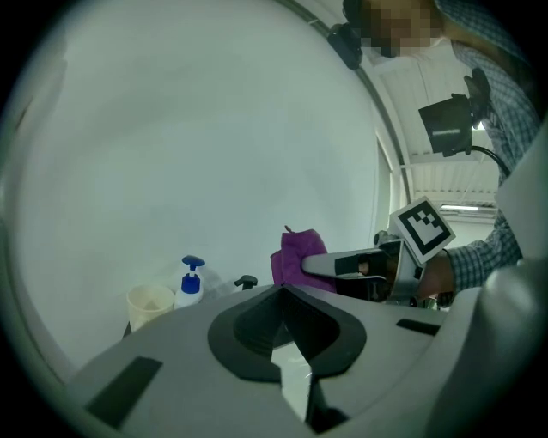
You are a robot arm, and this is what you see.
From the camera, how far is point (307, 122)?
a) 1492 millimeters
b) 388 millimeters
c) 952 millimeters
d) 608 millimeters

b) 388 millimeters

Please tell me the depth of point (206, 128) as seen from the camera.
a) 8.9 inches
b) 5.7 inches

a) 8.9 inches

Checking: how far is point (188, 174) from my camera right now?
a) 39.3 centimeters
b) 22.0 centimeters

b) 22.0 centimeters

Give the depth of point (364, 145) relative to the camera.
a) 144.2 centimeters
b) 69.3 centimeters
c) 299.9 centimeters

b) 69.3 centimeters

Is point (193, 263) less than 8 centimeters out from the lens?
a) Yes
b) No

b) No

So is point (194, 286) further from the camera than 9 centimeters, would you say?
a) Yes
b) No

a) Yes

